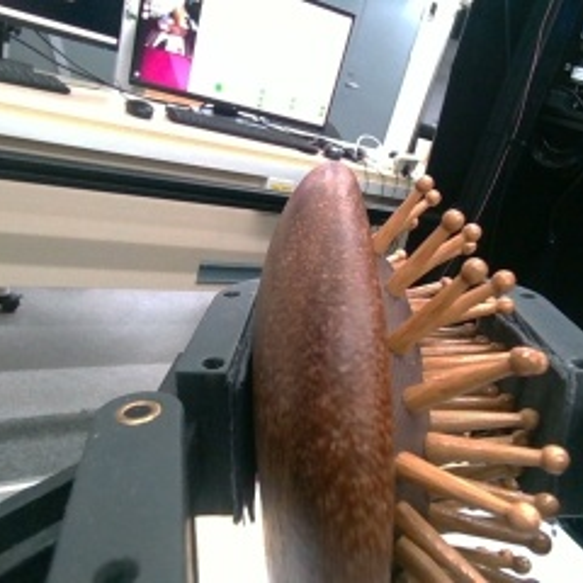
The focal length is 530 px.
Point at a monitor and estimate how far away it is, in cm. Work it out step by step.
Location: (246, 54)
Edges: (137, 26), (338, 70)
Size in the image = √((338 − 137)² + (70 − 26)²) = 206 px
True size ≈ 59.3 cm
Depth = focal length × true size / size in the image = 530 × 59.3 / 206 = 152.6 cm
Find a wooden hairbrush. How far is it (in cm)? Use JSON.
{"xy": [358, 516], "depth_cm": 6.3}
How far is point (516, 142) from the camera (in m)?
1.25
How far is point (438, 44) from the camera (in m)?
4.29
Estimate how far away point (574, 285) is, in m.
1.32
